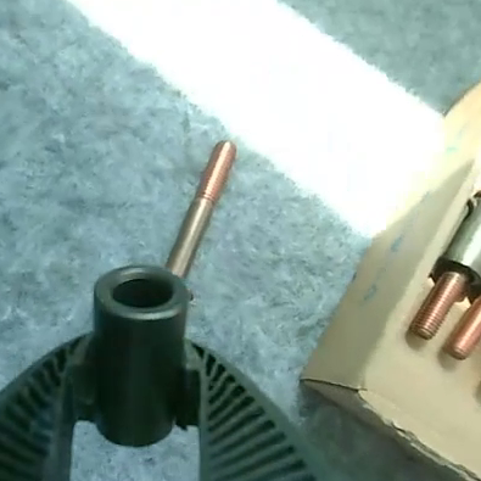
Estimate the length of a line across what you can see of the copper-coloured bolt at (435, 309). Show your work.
Physical size ≈ 3.1 cm
Opposite edges: (419, 336), (459, 272)
Size in the image = sqrt((459 - 419)^2 + (336 - 272)^2) = 75 px
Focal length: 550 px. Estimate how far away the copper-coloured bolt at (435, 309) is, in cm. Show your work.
Distance = focal length * physical size / size in the image = 550 * 3.1 / 75 = 22.7 cm
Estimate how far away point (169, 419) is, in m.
0.119
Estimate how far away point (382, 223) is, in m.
0.237
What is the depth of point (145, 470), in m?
0.207
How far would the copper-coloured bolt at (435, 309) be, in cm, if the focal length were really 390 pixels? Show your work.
Distance = focal length * physical size / size in the image = 390 * 3.1 / 75 = 16.1 cm
